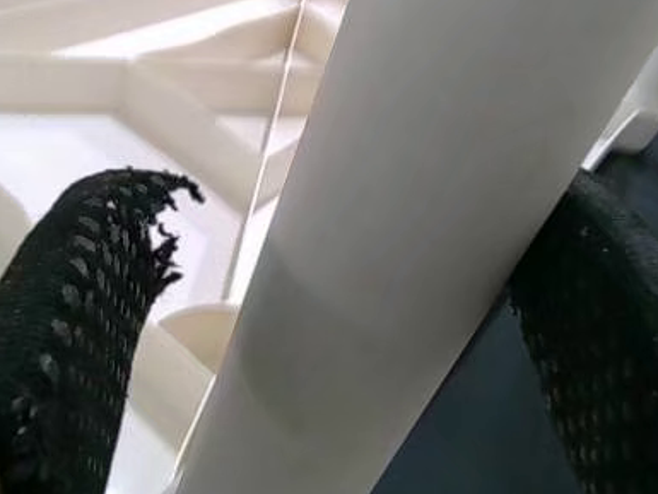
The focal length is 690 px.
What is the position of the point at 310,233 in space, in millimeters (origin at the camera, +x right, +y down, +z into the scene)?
(-3, -2, 88)

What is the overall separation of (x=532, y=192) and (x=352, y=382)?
0.04 metres

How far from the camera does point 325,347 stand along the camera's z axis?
9.4cm

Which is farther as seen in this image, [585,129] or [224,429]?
[224,429]

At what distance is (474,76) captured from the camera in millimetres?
71

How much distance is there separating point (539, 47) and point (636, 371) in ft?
0.10

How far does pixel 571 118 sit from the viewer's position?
0.241ft

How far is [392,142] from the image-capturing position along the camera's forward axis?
0.257 feet

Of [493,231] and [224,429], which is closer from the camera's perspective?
[493,231]

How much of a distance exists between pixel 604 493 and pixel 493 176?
3.3 cm

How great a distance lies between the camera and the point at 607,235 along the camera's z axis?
75 mm

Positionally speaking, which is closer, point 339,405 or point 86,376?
point 86,376

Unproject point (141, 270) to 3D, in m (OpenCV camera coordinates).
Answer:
(-0.023, 0.003, 0.083)

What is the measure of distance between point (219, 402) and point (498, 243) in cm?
5.3

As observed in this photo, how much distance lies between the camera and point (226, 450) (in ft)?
0.37

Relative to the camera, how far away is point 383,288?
0.09 metres

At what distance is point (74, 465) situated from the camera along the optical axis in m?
0.06

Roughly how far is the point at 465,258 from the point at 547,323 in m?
0.01

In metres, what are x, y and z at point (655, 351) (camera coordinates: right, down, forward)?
(0.029, 0.009, 0.066)

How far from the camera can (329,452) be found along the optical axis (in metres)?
0.11

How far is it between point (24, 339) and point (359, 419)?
5.4cm
